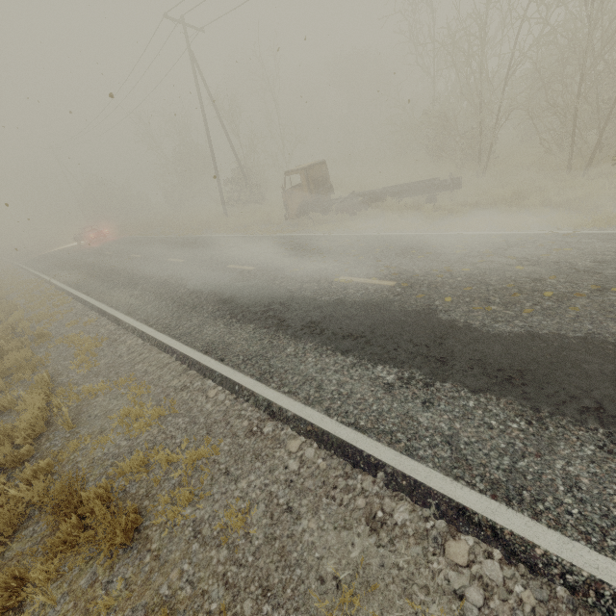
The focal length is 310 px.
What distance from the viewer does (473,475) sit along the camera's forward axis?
298cm

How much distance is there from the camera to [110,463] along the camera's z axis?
446cm

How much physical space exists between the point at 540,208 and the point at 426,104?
2866cm

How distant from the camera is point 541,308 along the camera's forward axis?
4770 mm

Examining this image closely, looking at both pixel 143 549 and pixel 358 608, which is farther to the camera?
pixel 143 549

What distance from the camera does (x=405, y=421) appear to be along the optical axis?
3680mm

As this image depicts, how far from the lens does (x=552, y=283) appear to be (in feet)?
17.4

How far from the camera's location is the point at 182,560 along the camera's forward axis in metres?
3.09

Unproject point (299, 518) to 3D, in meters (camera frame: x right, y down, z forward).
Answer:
(-0.08, 2.17, 3.18)

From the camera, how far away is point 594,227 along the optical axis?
7.41 m

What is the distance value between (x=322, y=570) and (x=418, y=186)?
13.4m

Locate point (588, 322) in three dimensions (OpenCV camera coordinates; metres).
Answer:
(3.88, 0.21, 4.26)

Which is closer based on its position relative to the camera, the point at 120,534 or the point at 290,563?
the point at 290,563

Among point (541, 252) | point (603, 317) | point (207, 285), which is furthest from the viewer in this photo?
point (207, 285)

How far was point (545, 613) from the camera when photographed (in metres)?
2.20

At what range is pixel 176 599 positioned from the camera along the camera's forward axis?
2818 mm

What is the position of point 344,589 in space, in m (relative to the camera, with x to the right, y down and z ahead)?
(0.29, 2.29, 2.50)

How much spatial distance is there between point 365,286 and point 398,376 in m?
2.99

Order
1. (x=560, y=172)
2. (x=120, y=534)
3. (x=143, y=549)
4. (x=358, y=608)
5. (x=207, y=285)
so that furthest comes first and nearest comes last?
(x=560, y=172)
(x=207, y=285)
(x=143, y=549)
(x=120, y=534)
(x=358, y=608)

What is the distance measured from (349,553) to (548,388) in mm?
2820

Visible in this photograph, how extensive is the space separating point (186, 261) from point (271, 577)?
40.1ft

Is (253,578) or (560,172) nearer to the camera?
(253,578)

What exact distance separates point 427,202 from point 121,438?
12863mm
